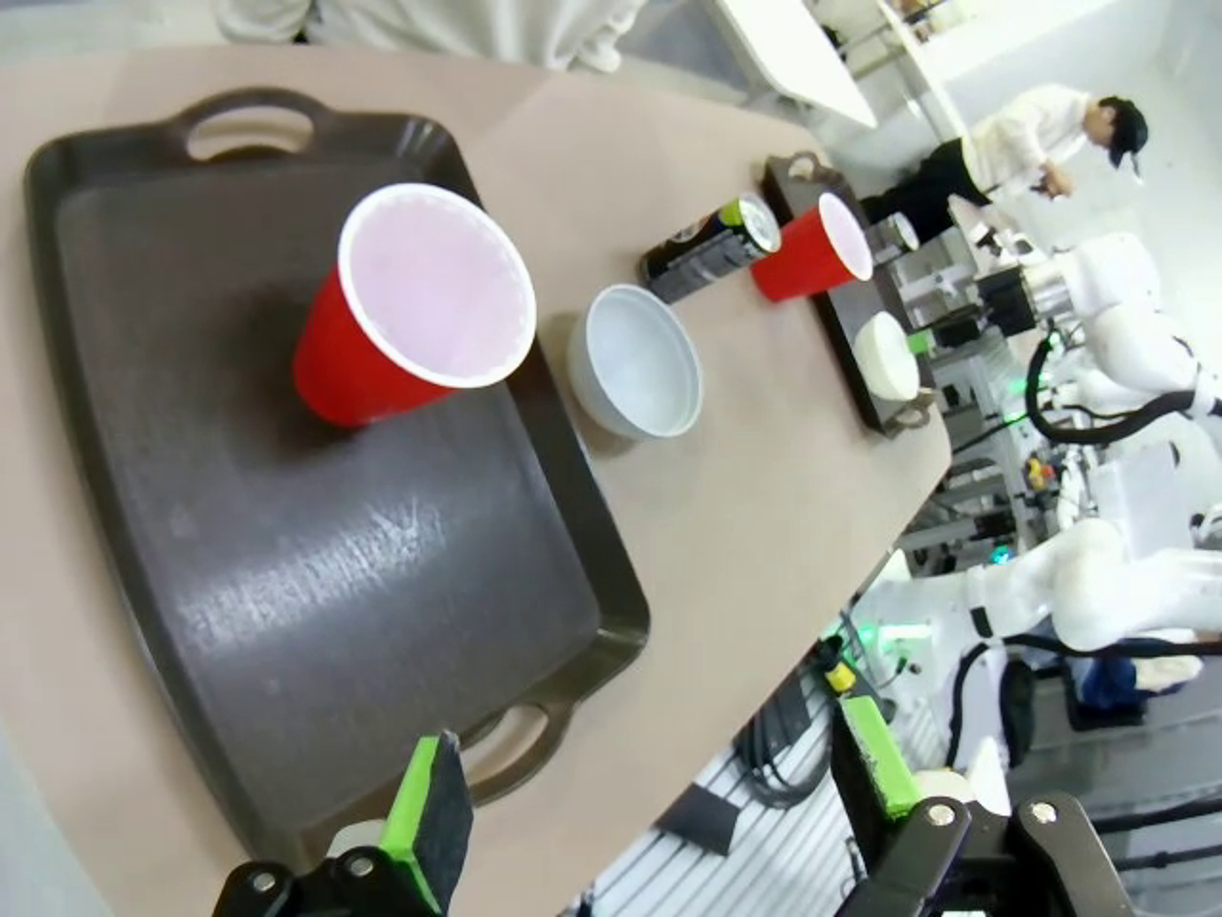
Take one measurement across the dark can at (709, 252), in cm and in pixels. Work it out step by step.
Real size ≈ 4.8 cm
Edges: (695, 225), (721, 276)
Apparent size = √((721 - 695)² + (276 - 225)²) = 57 px
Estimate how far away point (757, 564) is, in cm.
60.3
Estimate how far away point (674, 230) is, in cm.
69.9
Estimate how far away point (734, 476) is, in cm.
61.2
